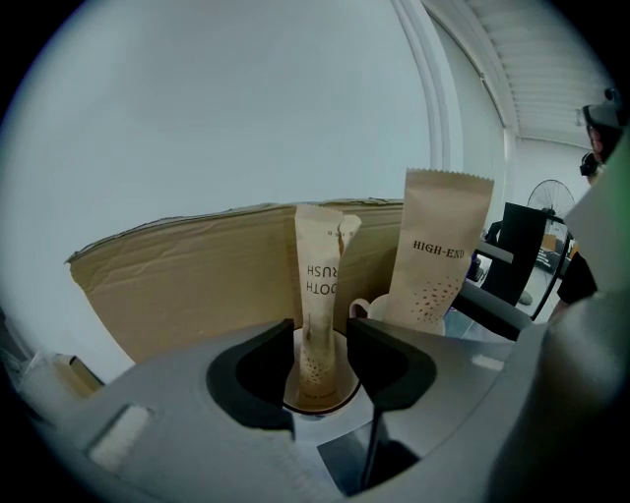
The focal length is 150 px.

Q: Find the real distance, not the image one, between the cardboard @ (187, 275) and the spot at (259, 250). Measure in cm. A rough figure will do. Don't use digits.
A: Eight centimetres
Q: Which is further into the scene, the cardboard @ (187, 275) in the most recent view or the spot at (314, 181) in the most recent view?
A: The spot at (314, 181) in the most recent view
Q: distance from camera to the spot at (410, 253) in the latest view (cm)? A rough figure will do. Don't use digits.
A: Nine centimetres
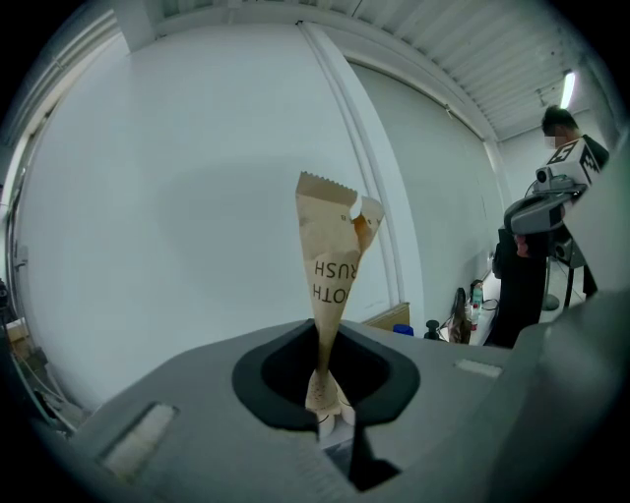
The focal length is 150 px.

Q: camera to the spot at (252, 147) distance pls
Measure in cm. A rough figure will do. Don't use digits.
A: Thirty centimetres
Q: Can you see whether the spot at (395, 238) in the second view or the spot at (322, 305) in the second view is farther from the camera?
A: The spot at (395, 238) in the second view
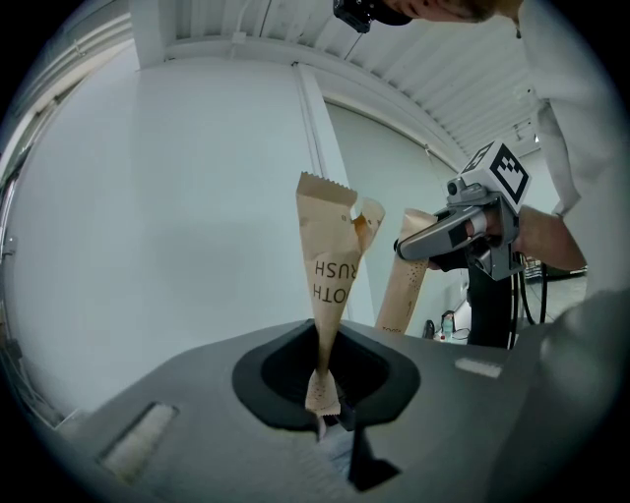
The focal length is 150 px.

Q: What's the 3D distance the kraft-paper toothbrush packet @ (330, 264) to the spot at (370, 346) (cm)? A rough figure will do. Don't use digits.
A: Five centimetres
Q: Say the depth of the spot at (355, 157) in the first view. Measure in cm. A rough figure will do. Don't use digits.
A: Seventeen centimetres
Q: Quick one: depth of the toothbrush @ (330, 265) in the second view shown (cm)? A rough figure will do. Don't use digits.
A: Eight centimetres
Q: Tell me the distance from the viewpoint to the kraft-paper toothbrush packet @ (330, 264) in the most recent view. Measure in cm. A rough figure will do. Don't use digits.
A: Eight centimetres
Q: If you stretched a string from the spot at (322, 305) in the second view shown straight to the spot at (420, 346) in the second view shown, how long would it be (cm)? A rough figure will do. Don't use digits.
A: Six centimetres
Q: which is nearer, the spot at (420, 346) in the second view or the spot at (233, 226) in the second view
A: The spot at (420, 346) in the second view
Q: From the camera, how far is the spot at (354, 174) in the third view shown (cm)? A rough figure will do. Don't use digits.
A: Eighty-four centimetres
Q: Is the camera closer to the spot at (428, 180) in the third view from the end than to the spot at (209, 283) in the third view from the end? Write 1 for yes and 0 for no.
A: 1
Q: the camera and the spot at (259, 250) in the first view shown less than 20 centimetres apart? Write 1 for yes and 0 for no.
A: 1
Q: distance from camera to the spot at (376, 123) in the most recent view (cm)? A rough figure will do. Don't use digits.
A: One hundred thirteen centimetres
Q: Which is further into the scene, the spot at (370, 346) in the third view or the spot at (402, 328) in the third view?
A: The spot at (402, 328) in the third view
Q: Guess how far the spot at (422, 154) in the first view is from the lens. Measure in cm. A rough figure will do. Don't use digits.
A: Twenty-two centimetres
